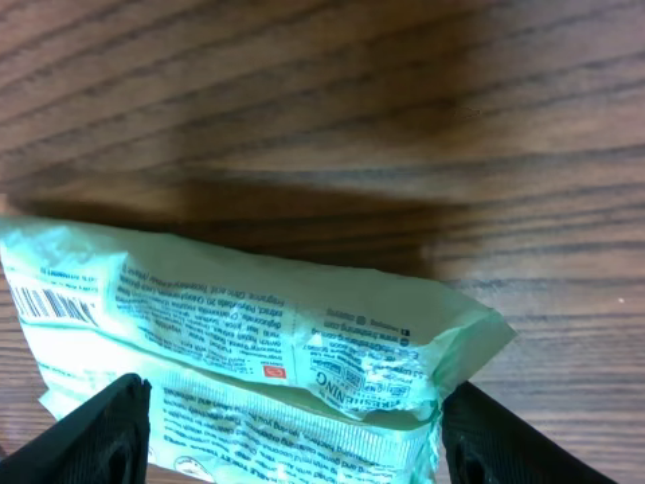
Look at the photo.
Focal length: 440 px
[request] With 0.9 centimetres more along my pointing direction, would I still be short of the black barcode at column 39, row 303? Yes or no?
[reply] yes
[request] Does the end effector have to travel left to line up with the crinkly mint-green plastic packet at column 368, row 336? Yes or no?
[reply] no
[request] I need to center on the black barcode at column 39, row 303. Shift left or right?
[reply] left
